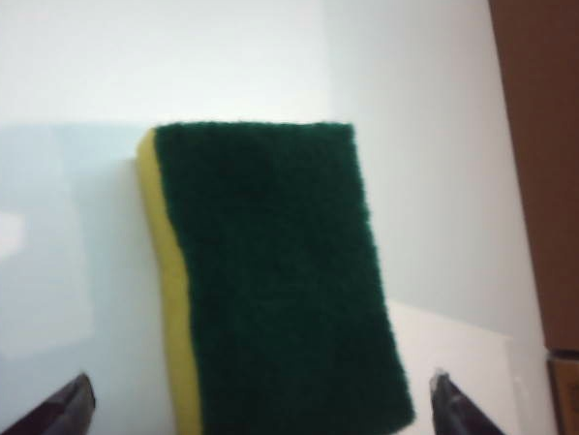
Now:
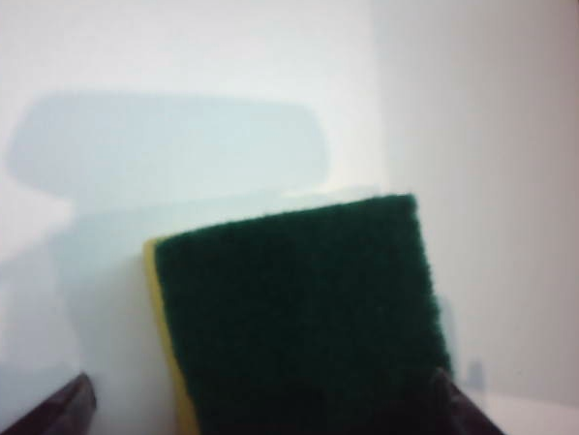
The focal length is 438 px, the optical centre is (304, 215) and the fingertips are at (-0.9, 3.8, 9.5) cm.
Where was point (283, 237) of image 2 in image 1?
[252, 139]
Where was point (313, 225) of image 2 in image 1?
[275, 134]
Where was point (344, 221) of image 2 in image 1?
[298, 136]
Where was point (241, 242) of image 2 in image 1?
[220, 137]
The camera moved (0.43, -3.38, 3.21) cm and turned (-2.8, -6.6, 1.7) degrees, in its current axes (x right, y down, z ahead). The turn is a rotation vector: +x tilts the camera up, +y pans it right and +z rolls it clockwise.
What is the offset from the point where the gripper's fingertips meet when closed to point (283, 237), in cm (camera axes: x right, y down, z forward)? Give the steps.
Match in image 1: (252, 139)
Lens distortion: small
Without the rotation = (252, 139) rotated by (2.8, 6.6, -1.7) degrees = (300, 118)
Disparity in y = 118 - 237 = -119 px
Pixels from centre = 118 - 215 = -97 px
Depth = (focal length * move down - pixels from centre * move ahead) / disparity = (438 * (-3.38) - (-97) * 3.21) / (-119) = (-1480.44 - (-311.37)) / (-119) = -1169.07 / (-119) = 9.8 cm
Right of the camera = (x - centre x) * depth / focal length = (283 - 304) * 9.8 / 438 = -0.5 cm
Down from the camera = (y - centre y) * depth / focal length = (237 - 215) * 9.8 / 438 = 0.5 cm
Offset = (right, down, depth) - fingertips = (-0.5, 0.5, 9.8) - (-0.9, 3.8, 9.5) = (0.4, -3.3, 0.3) cm
If I closed now, would that point be between the fingertips? no
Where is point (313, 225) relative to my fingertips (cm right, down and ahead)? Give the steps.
Match in image 1: (275, 134)
Lens distortion: small
Without the rotation = (275, 134) rotated by (2.8, 6.6, -1.7) degrees = (323, 112)
Disparity in y = 112 - 225 = -113 px
Pixels from centre = 112 - 215 = -103 px
Depth = (focal length * move down - pixels from centre * move ahead) / disparity = (438 * (-3.38) - (-103) * 3.21) / (-113) = (-1480.44 - (-330.63)) / (-113) = -1149.81 / (-113) = 10.2 cm
Right of the camera = (x - centre x) * depth / focal length = (313 - 304) * 10.2 / 438 = 0.2 cm
Down from the camera = (y - centre y) * depth / focal length = (225 - 215) * 10.2 / 438 = 0.2 cm
Offset = (right, down, depth) - fingertips = (0.2, 0.2, 10.2) - (-0.9, 3.8, 9.5) = (1.1, -3.6, 0.7) cm
If I closed now, would that point be between the fingertips? no
